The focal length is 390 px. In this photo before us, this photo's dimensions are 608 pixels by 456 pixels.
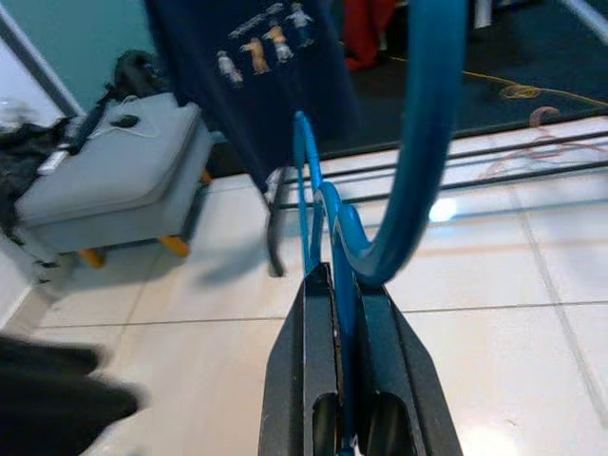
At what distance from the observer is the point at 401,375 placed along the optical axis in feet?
0.224

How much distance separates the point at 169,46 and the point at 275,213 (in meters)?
0.474

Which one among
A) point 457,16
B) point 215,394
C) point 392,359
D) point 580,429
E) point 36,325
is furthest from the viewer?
point 36,325

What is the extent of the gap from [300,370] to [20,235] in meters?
1.179

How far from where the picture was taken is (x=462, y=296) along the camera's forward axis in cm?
83.5

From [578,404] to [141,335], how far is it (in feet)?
3.103

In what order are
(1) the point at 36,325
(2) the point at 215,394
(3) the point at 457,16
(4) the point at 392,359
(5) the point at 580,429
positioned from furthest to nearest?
1. (1) the point at 36,325
2. (2) the point at 215,394
3. (5) the point at 580,429
4. (4) the point at 392,359
5. (3) the point at 457,16

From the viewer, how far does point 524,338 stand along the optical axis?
74.5cm

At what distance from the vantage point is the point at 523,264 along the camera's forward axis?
0.848 metres

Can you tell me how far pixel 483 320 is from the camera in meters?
0.789

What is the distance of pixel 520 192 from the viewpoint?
3.237 ft

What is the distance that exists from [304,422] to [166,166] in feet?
3.261

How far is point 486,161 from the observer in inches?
42.89

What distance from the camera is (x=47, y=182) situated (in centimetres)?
100.6

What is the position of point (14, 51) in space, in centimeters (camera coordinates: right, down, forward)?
(-86.1, -51.2, 116.8)

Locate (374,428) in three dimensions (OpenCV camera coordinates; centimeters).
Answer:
(1.2, 3.6, 6.7)

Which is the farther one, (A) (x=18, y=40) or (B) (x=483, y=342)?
(A) (x=18, y=40)

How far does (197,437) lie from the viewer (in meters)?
0.790

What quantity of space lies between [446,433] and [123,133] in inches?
47.32

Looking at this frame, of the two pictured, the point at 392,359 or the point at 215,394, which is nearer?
the point at 392,359

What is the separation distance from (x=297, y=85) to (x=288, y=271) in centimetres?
46.7

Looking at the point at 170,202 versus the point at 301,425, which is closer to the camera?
the point at 301,425

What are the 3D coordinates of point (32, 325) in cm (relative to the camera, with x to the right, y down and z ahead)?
(-79.0, 30.0, 113.6)
